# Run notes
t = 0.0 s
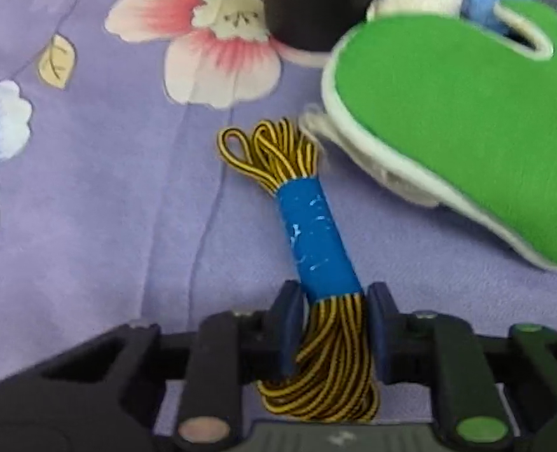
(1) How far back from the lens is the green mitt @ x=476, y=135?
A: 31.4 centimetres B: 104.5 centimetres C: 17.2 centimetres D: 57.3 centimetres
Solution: C
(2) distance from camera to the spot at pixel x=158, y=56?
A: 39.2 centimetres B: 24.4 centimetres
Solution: B
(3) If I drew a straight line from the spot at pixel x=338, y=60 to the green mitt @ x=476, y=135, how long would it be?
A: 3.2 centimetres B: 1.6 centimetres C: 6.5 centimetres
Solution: C
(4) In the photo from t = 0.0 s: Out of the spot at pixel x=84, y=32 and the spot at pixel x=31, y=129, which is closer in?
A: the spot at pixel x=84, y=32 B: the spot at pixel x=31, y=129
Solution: B
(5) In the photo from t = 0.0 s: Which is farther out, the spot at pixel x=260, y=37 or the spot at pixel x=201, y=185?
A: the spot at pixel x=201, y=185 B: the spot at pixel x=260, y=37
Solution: B
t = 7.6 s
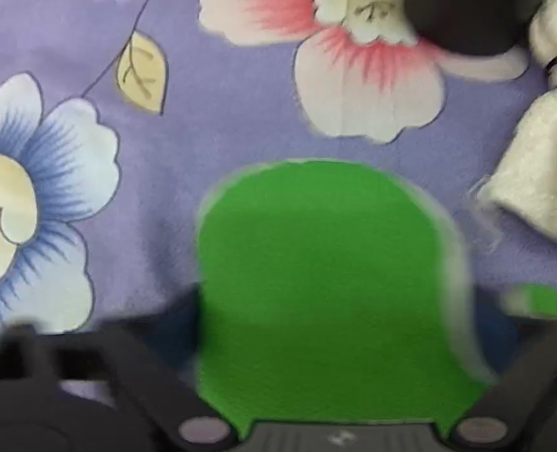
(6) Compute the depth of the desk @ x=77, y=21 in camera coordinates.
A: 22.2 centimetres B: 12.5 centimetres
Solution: A
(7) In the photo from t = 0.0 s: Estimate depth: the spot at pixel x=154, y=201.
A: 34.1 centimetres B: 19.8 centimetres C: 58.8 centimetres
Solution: B
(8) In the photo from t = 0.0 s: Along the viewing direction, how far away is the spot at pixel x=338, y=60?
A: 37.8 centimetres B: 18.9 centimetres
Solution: B
